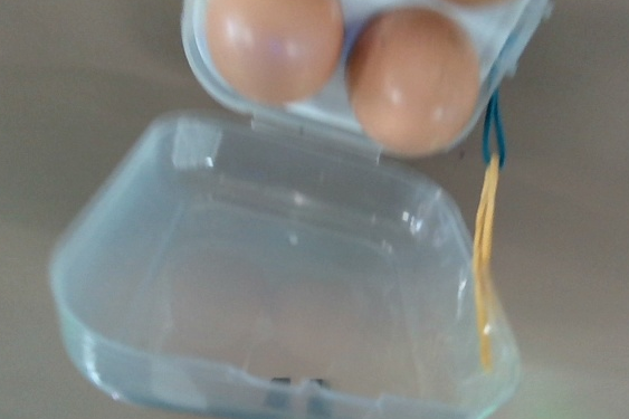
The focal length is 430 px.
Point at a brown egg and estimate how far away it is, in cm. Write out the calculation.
Pixel: (274, 20)
Edge pixels: (207, 37), (343, 37)
Span in the image = 343 − 207 = 136 px
Physical span ≈ 4.1 cm
Depth = focal length × physical span ÷ span in the image = 430 × 4.1 ÷ 136 = 13.0 cm
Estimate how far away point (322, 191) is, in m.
0.217
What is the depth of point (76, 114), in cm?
18.6
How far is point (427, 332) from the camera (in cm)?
26.7
